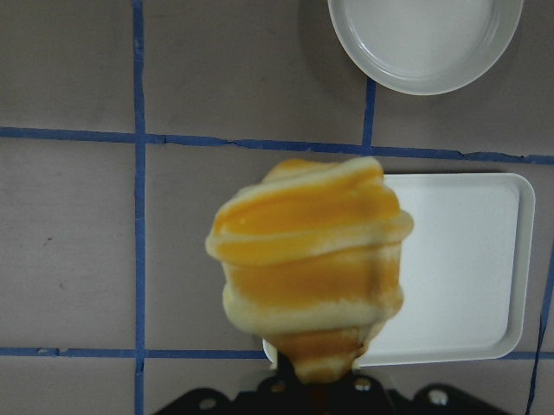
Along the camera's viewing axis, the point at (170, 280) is 44.1 centimetres out.
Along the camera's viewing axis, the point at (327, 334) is 13.3 centimetres out.
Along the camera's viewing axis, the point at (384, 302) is 13.4 centimetres out.
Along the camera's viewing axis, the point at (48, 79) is 39.8 centimetres out.
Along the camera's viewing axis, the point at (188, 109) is 41.3 centimetres out.
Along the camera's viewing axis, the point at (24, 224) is 41.9 centimetres out.
